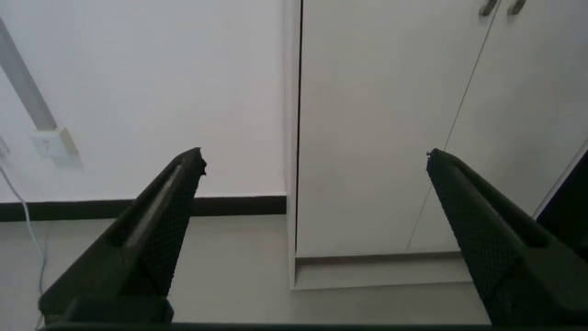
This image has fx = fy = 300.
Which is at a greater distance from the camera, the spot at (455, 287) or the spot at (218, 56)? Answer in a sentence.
Of the pair the spot at (455, 287) and the spot at (218, 56), the one farther out is the spot at (455, 287).
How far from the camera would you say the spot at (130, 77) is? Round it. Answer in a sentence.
The distance from the camera to the spot at (130, 77) is 26 inches.
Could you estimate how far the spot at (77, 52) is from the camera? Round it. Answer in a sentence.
Looking through the camera, the spot at (77, 52) is about 25 inches away.
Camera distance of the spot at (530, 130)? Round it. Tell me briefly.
The spot at (530, 130) is at a depth of 19 inches.
